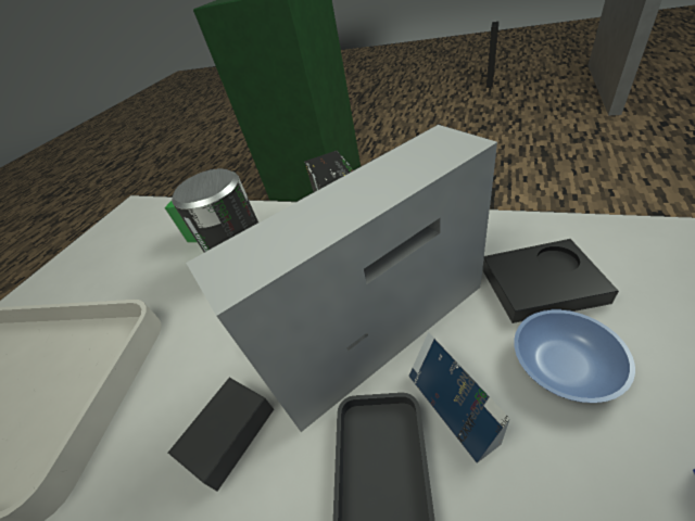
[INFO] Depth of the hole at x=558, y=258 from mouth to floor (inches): 0.2
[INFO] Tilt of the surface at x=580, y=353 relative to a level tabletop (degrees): 1
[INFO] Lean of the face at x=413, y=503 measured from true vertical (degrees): 90
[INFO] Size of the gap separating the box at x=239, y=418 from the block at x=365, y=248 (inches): 0.3
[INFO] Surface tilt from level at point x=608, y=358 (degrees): 45
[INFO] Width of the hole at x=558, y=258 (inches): 1.4
